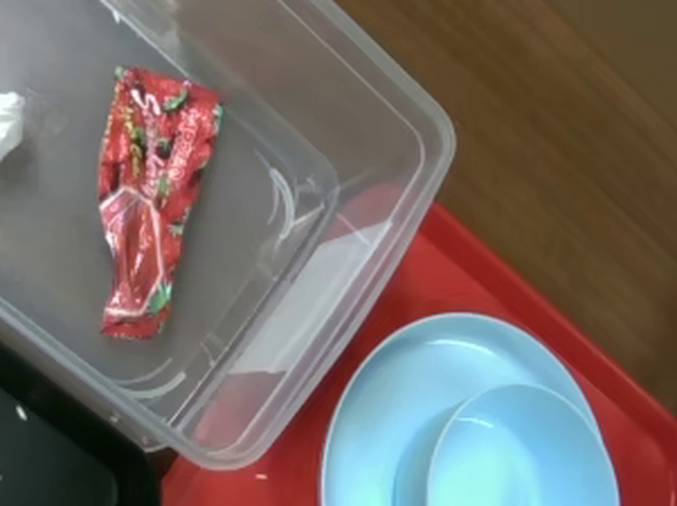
Is the red wrapper narrow enough for the fingers, given they open to 2 centimeters? (Y/N)
N
Right or left? Which way must the red wrapper be moved for it to appear horizontally centred in the photo?
right
